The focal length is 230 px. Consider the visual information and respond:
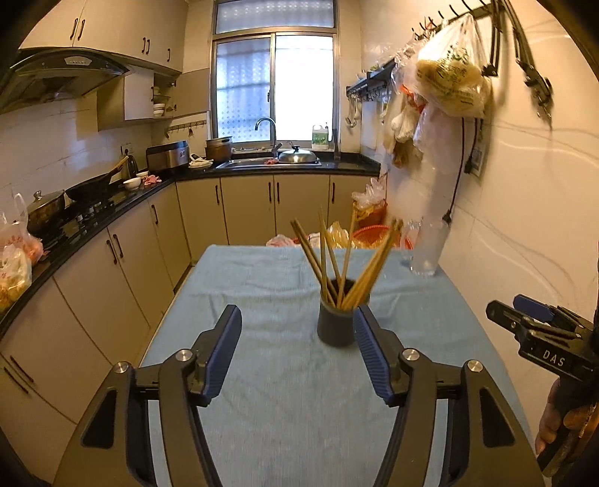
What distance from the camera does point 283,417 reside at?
26.3cm

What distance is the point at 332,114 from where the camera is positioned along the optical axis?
176.0 centimetres

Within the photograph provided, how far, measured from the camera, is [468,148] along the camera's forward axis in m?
0.525

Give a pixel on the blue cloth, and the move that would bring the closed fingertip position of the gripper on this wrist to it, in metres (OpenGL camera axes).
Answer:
[262, 284], offset (-0.081, -0.046, -0.394)

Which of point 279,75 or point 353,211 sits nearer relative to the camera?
point 353,211

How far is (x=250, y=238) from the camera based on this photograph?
1665 mm

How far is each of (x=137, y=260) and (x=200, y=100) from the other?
57.47 inches

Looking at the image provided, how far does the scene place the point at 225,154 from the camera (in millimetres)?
1670

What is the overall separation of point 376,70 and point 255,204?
3.767 feet

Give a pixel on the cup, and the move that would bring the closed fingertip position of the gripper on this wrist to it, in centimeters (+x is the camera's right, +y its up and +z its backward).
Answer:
(336, 322), offset (6.0, -7.9, -21.6)

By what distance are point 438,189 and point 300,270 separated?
63.8 centimetres

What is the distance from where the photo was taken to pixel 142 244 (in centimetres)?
107.8

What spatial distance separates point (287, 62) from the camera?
1.528 metres

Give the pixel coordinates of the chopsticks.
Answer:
[345,266]

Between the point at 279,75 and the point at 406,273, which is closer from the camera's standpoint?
the point at 406,273

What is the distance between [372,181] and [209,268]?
1.004 m

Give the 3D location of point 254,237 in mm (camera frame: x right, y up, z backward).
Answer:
(-312, 89, -1660)

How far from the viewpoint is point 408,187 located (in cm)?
101.4

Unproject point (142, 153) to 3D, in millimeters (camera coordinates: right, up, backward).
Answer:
(-1393, 863, -1585)

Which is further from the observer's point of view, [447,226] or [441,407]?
[447,226]
